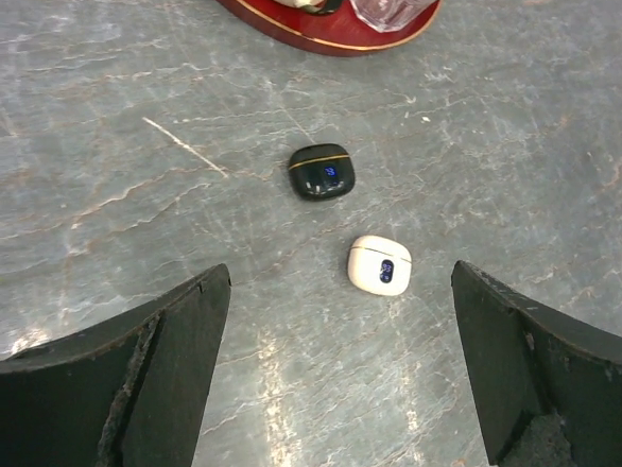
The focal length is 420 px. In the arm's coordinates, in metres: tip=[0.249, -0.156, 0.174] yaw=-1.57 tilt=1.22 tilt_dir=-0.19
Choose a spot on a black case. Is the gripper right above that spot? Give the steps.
Black case: pixel (322, 171)
Spot straight below the gripper: (238, 312)
Offset right in the image ≈ 0.052 m
Offset up in the image ≈ 0.107 m
Image right, in the arm's axes = (cos(yaw), sin(yaw)) = (cos(-1.57), sin(-1.57)) = (0.001, -1.000)
Image up, in the arm's axes = (-sin(yaw), cos(yaw)) = (1.000, 0.001)
Move = offset right × image right + offset up × image up = 0.052 × (0.001, -1.000) + 0.107 × (1.000, 0.001) = (0.107, -0.052) m
Target = tip + move = (0.249, -0.156) + (0.107, -0.052) = (0.356, -0.208) m
Length of the move = √(0.107² + (-0.052)²) = 0.119 m
Lined up (within 0.02 m)? 0.119 ≥ 0.02, so no
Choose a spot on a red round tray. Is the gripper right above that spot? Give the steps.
Red round tray: pixel (318, 44)
Spot straight below the gripper: (238, 312)
Offset right in the image ≈ 0.046 m
Offset up in the image ≈ 0.221 m
Image right, in the arm's axes = (cos(yaw), sin(yaw)) = (cos(-1.57), sin(-1.57)) = (0.001, -1.000)
Image up, in the arm's axes = (-sin(yaw), cos(yaw)) = (1.000, 0.001)
Move = offset right × image right + offset up × image up = 0.046 × (0.001, -1.000) + 0.221 × (1.000, 0.001) = (0.221, -0.046) m
Target = tip + move = (0.249, -0.156) + (0.221, -0.046) = (0.470, -0.202) m
Length of the move = √(0.221² + (-0.046)²) = 0.226 m
Lined up (within 0.02 m)? 0.226 ≥ 0.02, so no
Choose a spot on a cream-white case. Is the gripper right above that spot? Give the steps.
Cream-white case: pixel (379, 264)
Spot straight below the gripper: (238, 312)
Offset right in the image ≈ 0.102 m
Offset up in the image ≈ 0.038 m
Image right, in the arm's axes = (cos(yaw), sin(yaw)) = (cos(-1.57), sin(-1.57)) = (0.001, -1.000)
Image up, in the arm's axes = (-sin(yaw), cos(yaw)) = (1.000, 0.001)
Move = offset right × image right + offset up × image up = 0.102 × (0.001, -1.000) + 0.038 × (1.000, 0.001) = (0.038, -0.102) m
Target = tip + move = (0.249, -0.156) + (0.038, -0.102) = (0.287, -0.258) m
Length of the move = √(0.038² + (-0.102)²) = 0.109 m
Lined up (within 0.02 m)? 0.109 ≥ 0.02, so no
